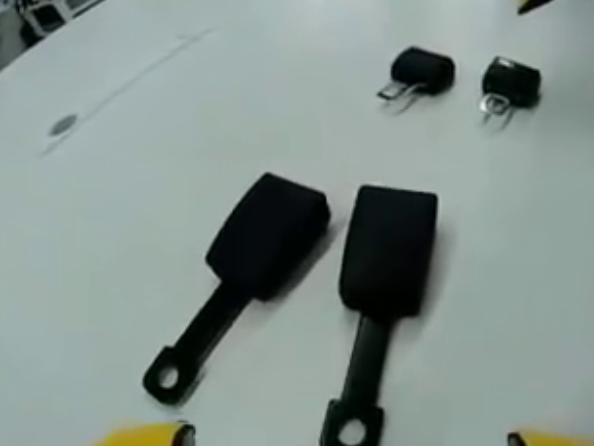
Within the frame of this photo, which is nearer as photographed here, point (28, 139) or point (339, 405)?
point (339, 405)

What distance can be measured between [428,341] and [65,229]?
11.68 inches

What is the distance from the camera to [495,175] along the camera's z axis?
279 millimetres

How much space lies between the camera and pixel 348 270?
22.1 cm

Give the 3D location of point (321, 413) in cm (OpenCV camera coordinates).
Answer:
(1.1, 9.7, 19.6)

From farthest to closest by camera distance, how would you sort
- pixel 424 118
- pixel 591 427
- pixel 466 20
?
pixel 466 20, pixel 424 118, pixel 591 427

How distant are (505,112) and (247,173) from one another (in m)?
0.228

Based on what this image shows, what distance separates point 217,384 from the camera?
21.5cm

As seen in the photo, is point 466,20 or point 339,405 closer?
point 339,405

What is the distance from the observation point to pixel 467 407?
184mm

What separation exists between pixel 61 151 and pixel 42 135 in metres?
0.075

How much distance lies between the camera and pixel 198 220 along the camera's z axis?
0.296 meters

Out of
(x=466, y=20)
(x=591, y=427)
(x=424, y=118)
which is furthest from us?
(x=466, y=20)

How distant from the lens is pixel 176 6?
639mm

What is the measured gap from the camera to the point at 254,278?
0.235 meters

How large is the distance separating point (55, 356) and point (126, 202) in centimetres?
13.8

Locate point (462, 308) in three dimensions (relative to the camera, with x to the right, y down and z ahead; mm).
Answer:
(94, 49, 220)

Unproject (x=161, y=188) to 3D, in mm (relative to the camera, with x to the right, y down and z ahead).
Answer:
(-111, -28, 326)

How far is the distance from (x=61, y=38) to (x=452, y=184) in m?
0.811

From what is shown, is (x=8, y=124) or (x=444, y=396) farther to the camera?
(x=8, y=124)

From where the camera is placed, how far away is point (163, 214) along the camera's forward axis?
1.007 feet

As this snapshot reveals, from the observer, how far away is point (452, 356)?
20.3 cm

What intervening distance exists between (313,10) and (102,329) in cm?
47.4
